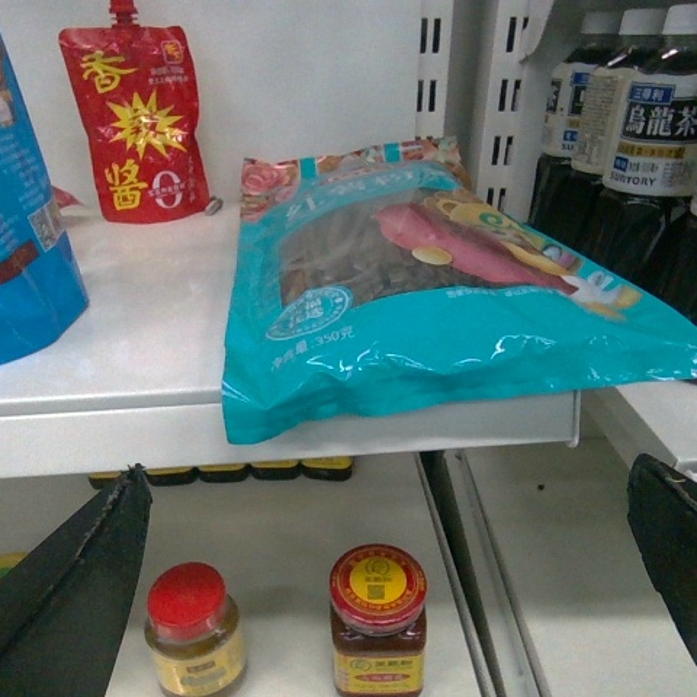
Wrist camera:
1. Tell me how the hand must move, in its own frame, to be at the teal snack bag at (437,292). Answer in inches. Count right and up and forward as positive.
1.5, -1.4, 6.5
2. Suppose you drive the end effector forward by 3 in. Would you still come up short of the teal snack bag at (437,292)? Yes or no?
Yes
